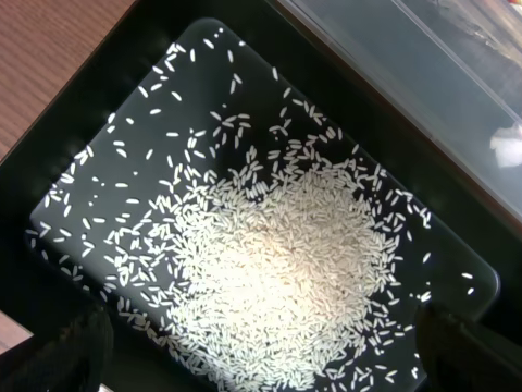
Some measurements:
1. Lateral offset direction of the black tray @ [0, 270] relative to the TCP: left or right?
I'm going with left.
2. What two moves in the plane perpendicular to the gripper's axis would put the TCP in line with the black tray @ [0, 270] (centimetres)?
It's 14.0 cm to the left and 4.7 cm down in the gripper's frame.
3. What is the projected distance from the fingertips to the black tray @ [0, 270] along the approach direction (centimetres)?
8.2 cm or so.
